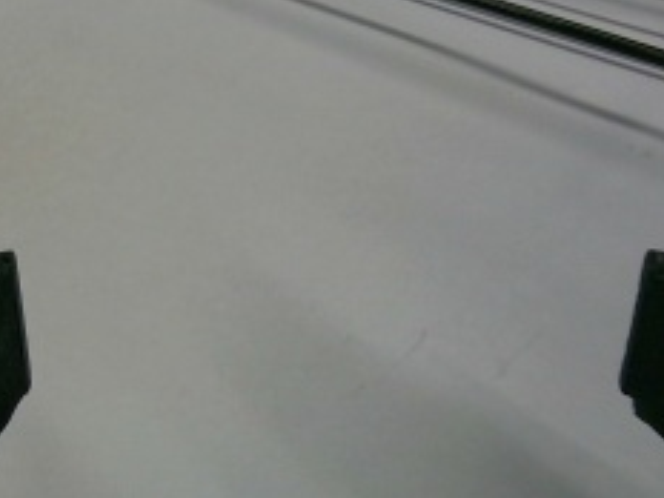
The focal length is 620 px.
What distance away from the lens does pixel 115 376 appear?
0.15m

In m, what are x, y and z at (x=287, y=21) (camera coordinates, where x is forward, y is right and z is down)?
(0.229, -0.017, -0.085)

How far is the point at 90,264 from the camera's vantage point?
0.17 metres

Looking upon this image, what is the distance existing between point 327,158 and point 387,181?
20 millimetres

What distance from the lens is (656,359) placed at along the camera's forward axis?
3.51 inches

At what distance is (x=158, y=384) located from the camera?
0.486 ft

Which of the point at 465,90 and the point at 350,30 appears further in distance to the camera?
the point at 350,30

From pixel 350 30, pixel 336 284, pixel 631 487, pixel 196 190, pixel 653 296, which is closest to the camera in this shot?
pixel 653 296

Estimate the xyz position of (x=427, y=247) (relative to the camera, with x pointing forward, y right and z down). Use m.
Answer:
(0.164, 0.024, -0.001)

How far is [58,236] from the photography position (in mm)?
180

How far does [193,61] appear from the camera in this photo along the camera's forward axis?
22.2 centimetres

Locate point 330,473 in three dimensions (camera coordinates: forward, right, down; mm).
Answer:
(133, -1, 47)

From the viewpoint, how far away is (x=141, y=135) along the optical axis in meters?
0.20

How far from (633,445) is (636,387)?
0.04m

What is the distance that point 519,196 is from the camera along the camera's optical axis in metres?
0.17

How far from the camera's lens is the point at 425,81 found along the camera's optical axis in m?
0.20

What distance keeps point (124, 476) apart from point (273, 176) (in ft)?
0.30

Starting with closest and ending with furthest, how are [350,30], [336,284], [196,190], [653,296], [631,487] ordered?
[653,296] < [631,487] < [336,284] < [196,190] < [350,30]

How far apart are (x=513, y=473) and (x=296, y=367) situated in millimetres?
51

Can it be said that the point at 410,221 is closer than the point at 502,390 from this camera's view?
No

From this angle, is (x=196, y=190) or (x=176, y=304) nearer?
(x=176, y=304)

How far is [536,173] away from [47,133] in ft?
0.53
